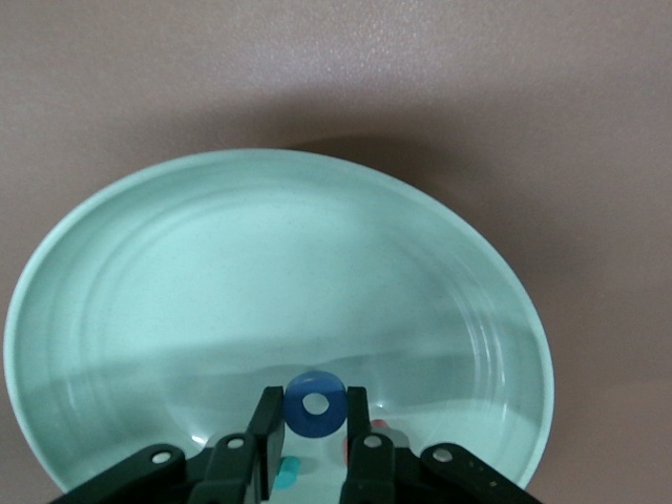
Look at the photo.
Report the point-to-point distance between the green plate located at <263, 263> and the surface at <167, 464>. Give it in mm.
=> A string stretched from the green plate located at <263, 263> to the surface at <167, 464> would measure 69 millimetres.
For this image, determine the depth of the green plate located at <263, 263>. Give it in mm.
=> Seen from the camera, the green plate located at <263, 263> lies at a depth of 148 millimetres.
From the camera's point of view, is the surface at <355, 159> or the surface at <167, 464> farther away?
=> Between the surface at <167, 464> and the surface at <355, 159>, the greater distance from the camera belongs to the surface at <355, 159>.
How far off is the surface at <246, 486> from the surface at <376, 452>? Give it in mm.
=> Taking depth into account, the surface at <376, 452> and the surface at <246, 486> are 38 millimetres apart.
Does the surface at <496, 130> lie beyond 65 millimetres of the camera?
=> yes
